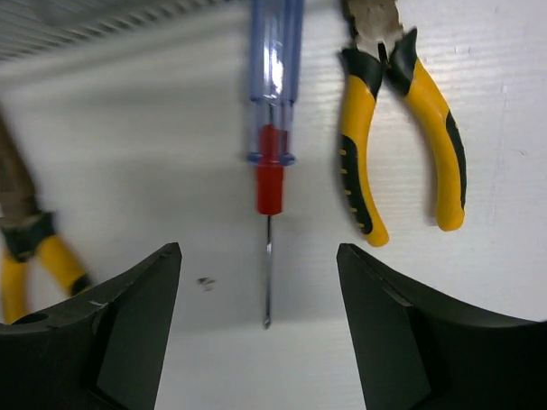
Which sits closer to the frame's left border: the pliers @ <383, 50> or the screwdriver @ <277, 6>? the screwdriver
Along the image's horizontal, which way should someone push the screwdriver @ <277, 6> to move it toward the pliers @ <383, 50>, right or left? right
